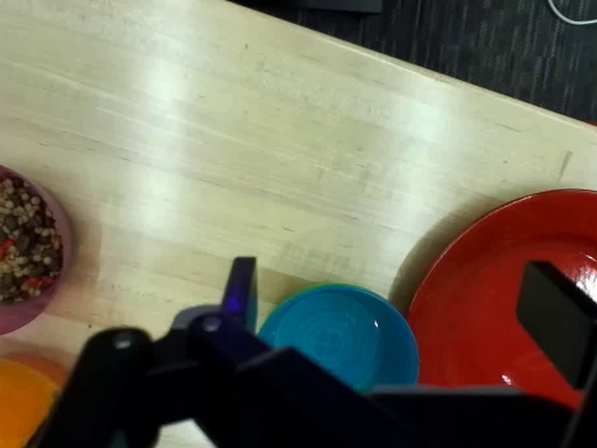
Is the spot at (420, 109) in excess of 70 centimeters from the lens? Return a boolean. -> false
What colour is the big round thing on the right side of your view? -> Red
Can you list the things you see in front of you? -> A red dish, a blue bowl, a pinkish bowl of mixed peppercorn-like bits, and something orange
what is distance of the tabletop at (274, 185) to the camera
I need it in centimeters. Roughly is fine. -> 37
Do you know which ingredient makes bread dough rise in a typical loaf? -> Yeast
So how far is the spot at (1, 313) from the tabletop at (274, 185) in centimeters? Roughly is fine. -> 21
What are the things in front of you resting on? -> They are on a pale wooden table.
